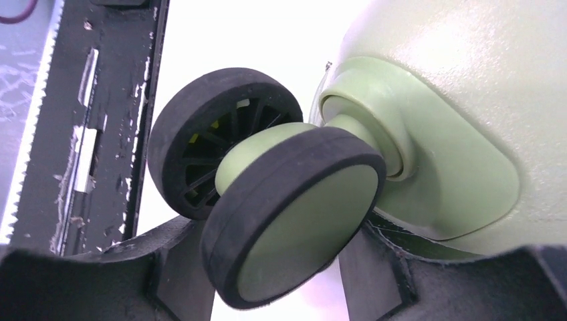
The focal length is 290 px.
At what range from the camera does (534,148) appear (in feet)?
0.256

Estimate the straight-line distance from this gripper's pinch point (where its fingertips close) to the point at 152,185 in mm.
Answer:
208

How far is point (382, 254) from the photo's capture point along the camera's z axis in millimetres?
76

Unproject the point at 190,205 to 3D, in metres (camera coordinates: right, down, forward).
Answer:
(-0.032, 0.015, 0.100)

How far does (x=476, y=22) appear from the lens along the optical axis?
0.088 metres

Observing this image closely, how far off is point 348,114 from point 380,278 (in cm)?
5.3

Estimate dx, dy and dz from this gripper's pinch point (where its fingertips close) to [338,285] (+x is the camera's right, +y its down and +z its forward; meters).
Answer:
(0.057, 0.104, 0.132)

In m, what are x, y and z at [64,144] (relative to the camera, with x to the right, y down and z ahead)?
(-0.239, -0.019, 0.314)

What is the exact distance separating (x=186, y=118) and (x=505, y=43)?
96 mm

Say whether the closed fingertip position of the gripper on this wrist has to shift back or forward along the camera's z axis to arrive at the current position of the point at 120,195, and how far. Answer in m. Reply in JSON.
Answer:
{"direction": "forward", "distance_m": 0.153}

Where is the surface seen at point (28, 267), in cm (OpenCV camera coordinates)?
(-3.3, 1.4, 3.7)

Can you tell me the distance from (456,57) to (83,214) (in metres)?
0.346

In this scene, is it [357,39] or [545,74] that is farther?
[357,39]

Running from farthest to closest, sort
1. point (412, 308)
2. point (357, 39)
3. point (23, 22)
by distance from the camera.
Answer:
point (23, 22) → point (357, 39) → point (412, 308)

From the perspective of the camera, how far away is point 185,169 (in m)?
0.091

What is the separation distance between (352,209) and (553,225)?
0.052 meters

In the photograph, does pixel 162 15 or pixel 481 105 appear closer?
pixel 481 105

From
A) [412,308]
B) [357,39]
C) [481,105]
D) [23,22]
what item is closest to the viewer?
[412,308]

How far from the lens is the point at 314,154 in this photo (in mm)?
71

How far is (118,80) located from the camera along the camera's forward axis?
332 millimetres

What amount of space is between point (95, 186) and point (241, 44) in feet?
0.746

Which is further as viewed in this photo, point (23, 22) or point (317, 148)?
point (23, 22)

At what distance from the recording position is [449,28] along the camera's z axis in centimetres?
9.0

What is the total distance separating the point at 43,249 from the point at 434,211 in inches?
13.99

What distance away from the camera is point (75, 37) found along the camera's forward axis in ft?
1.129

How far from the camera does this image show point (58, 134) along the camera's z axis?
0.317 m

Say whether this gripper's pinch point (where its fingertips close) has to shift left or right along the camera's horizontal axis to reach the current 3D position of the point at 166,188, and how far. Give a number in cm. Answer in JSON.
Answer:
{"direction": "left", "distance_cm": 3.5}
